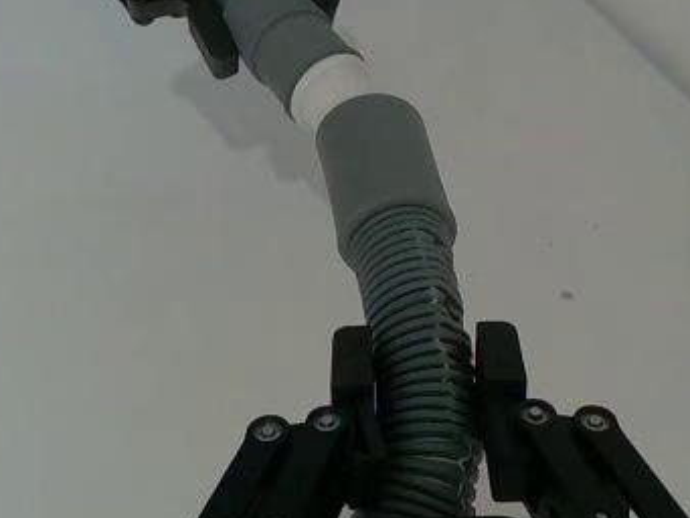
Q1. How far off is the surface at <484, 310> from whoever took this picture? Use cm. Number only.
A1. 29.9

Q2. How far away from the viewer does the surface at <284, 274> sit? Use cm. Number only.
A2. 30.7

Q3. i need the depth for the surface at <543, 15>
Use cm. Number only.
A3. 42.5

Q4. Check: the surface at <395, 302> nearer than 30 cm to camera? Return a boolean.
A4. true

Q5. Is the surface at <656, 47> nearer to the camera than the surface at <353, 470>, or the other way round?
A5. surface at <353, 470>

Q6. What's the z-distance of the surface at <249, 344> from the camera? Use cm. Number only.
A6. 28.7

